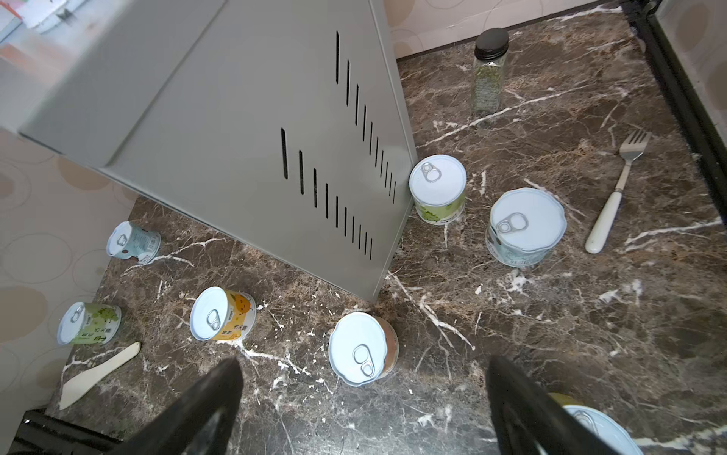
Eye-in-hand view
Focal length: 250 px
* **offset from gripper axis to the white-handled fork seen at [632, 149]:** right by 13.5 inches and up by 0.9 inches
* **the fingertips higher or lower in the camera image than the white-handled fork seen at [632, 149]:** lower
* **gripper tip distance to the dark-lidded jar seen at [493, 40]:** 16.4 inches
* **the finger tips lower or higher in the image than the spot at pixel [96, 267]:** lower
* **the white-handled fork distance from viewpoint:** 12.6 inches
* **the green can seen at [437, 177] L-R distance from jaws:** right by 4.2 inches
